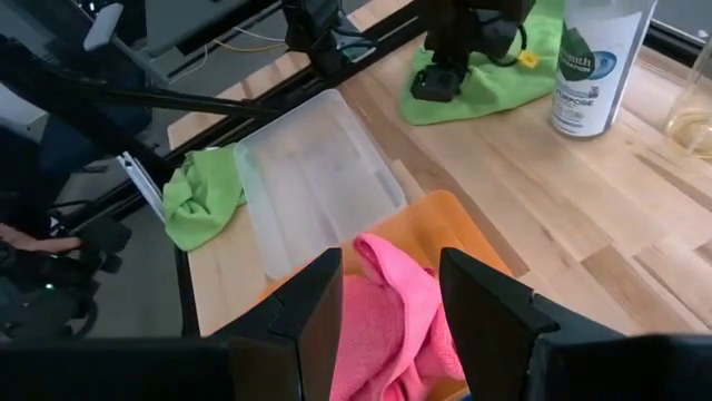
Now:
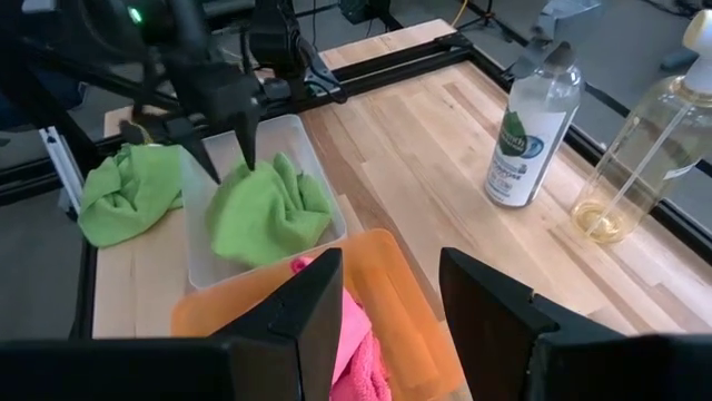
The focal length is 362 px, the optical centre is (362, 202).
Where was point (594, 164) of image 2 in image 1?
[690, 64]
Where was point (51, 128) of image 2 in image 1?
[125, 153]
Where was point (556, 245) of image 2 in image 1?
[649, 171]
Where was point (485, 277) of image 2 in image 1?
on the gripper
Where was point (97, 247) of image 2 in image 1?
[186, 251]
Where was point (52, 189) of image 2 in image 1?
[144, 204]
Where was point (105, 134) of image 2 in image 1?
[171, 147]
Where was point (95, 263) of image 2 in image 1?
[187, 265]
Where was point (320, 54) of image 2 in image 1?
[349, 16]
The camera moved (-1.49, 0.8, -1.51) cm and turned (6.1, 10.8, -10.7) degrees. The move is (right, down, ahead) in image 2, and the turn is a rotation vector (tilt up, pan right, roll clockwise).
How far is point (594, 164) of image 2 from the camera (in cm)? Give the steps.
Match in image 1: (690, 64)
Lens distortion: small
With the camera's turn undone = (690, 64) rotated by (-6.1, -10.8, 10.7) degrees = (590, 169)
Disparity in y = 169 - 164 = 5 px, too small to triangulate
Depth ≈ 54.5 cm
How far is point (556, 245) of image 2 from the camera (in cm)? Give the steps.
Match in image 1: (649, 171)
Lens distortion: small
With the camera's turn undone = (649, 171) rotated by (-6.1, -10.8, 10.7) degrees = (550, 253)
Disparity in y = 253 - 245 = 8 px, too small to triangulate
Depth ≈ 47.1 cm
